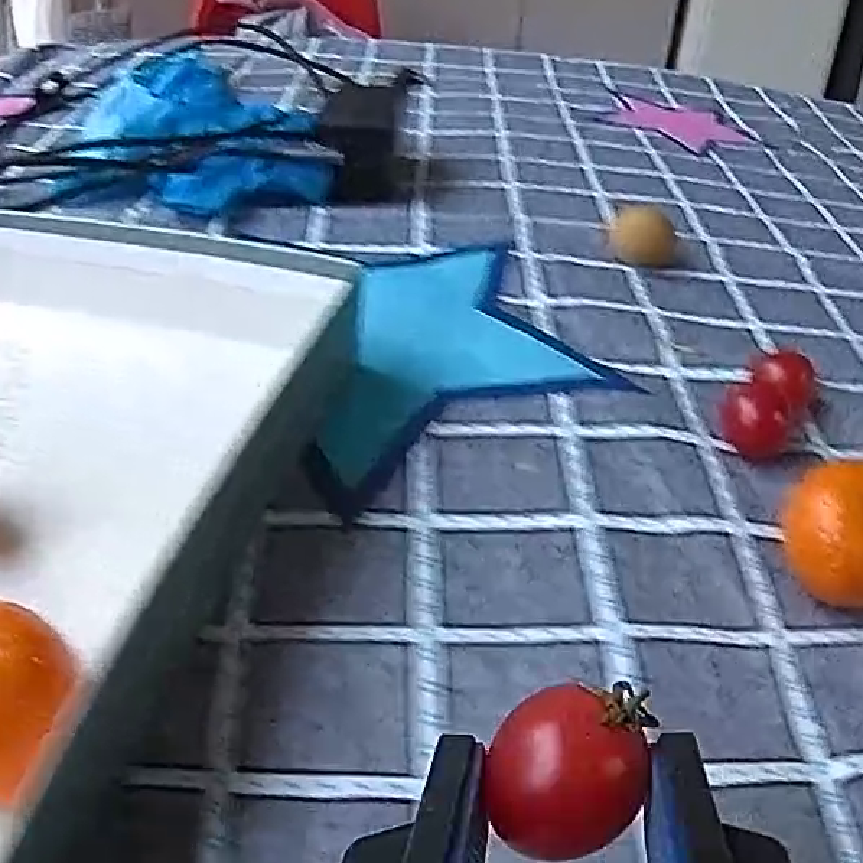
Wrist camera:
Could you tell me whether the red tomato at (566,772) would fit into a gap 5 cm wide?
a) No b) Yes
b) Yes
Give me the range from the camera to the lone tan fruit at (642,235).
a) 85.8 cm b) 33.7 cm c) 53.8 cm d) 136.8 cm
b) 33.7 cm
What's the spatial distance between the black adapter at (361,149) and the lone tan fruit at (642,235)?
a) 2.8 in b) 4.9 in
b) 4.9 in
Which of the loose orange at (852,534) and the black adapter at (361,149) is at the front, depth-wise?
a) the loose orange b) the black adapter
a) the loose orange
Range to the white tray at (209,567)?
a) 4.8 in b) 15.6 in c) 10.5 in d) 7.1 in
d) 7.1 in
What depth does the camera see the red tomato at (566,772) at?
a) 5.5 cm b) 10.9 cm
b) 10.9 cm
